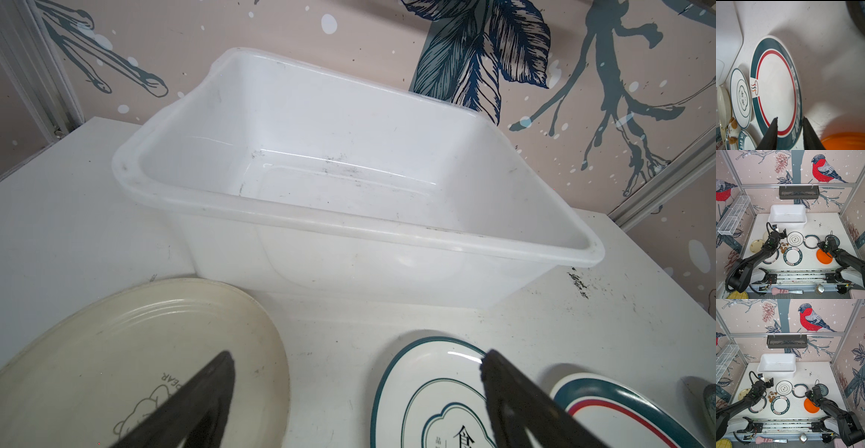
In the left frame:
distance camera the cream plate located at x=136, y=350
Report lengths in inches. Answer in a sentence. Answer: The cream plate located at x=136, y=350 is at a depth of 8.4 in.
How far must I translate sideways so my jaws align with the cream plate located at x=136, y=350 in inches? Answer in a sentence. Answer: Compared with the fingertips, the cream plate located at x=136, y=350 sits off to the side by 7.3 in left.
